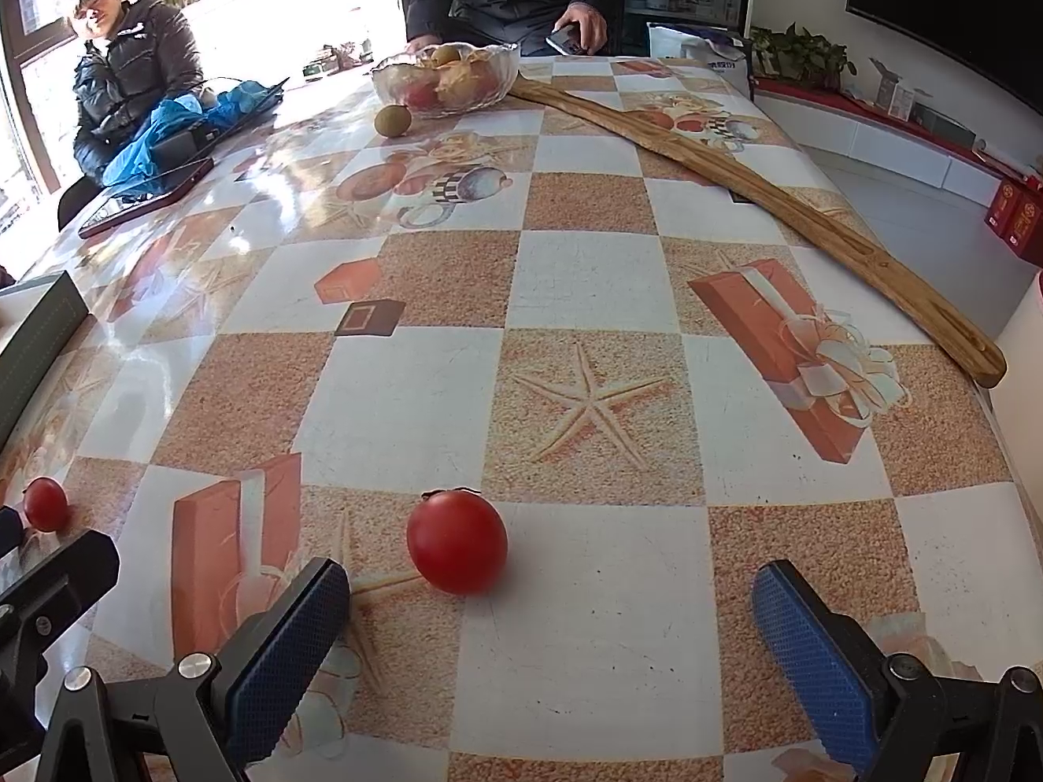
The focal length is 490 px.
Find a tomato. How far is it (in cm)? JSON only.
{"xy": [457, 540], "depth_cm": 10.1}
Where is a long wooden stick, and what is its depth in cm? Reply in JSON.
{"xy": [847, 245], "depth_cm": 18.1}
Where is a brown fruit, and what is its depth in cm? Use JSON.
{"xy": [392, 121], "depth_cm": 28.5}
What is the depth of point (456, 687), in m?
0.098
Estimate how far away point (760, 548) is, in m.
0.117
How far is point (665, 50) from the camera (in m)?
1.197
